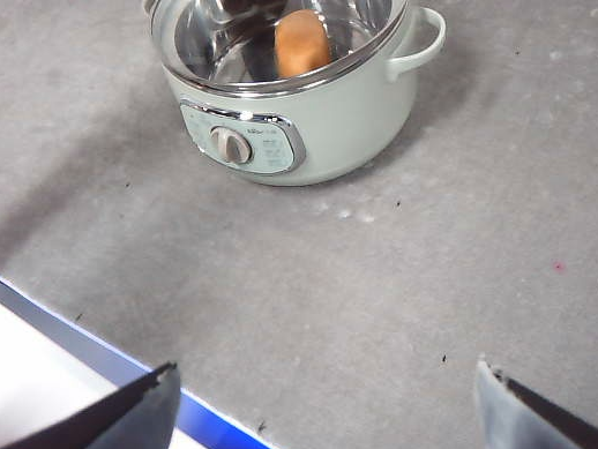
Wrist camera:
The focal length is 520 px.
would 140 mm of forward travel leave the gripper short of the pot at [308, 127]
Yes
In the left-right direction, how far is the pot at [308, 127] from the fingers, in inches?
0.9 in left
